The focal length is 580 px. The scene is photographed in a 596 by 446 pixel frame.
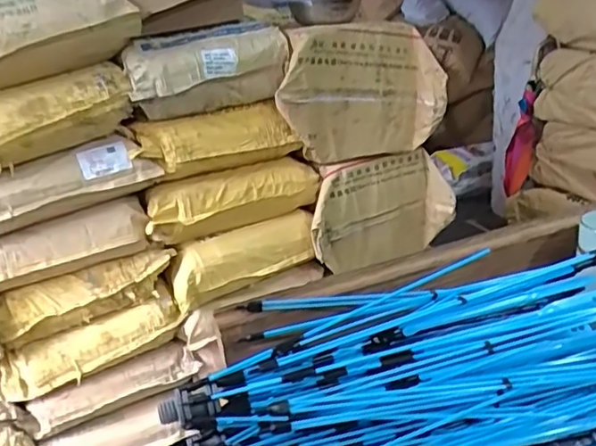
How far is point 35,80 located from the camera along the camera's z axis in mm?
1184

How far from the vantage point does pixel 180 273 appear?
135.3cm

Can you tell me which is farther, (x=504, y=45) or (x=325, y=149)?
(x=504, y=45)

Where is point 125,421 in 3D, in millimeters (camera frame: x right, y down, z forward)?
(-410, 471, 1379)

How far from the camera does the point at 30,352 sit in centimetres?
128.1

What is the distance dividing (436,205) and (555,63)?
82.4 cm

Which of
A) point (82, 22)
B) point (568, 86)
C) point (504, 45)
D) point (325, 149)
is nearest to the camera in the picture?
point (82, 22)

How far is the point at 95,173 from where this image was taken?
1226 millimetres

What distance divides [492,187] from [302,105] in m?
1.38

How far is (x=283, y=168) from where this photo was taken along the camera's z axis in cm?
141.4

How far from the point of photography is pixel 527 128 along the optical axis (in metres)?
2.12

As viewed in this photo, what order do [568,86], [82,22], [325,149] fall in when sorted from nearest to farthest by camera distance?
[82,22] → [325,149] → [568,86]

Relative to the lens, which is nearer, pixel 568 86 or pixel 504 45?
pixel 568 86

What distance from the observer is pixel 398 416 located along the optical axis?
36.1cm

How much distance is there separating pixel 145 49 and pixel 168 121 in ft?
0.52

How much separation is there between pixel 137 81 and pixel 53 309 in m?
0.53

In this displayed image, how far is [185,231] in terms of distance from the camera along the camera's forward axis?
1345 millimetres

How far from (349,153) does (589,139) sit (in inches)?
39.12

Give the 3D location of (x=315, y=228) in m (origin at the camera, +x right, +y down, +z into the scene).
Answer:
(0.042, 0.014, 1.404)

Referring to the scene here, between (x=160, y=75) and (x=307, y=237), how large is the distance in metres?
0.55

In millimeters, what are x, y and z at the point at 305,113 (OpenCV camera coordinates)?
(17, -249, 1327)

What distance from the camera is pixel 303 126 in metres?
1.33
